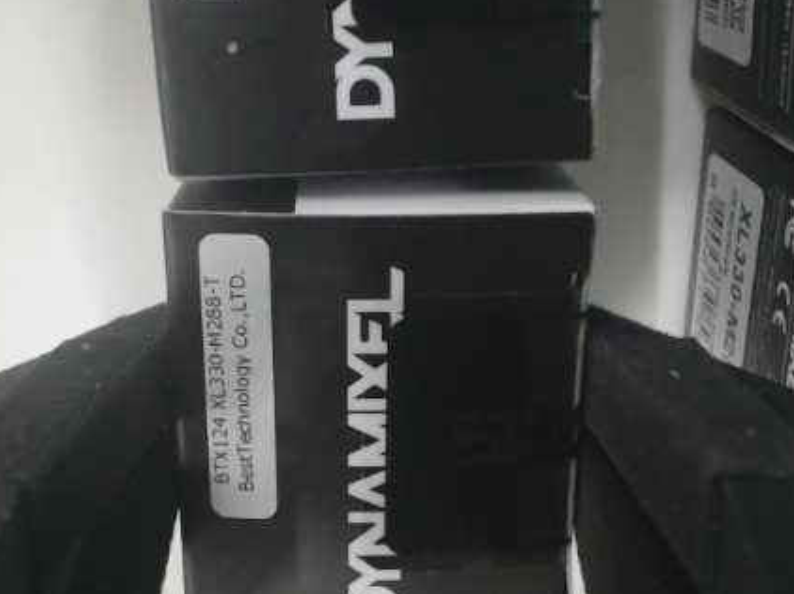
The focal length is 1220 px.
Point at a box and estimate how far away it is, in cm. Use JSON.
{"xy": [377, 354], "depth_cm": 13.6}
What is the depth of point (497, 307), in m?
0.133
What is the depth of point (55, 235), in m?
0.198
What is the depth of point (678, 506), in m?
0.101
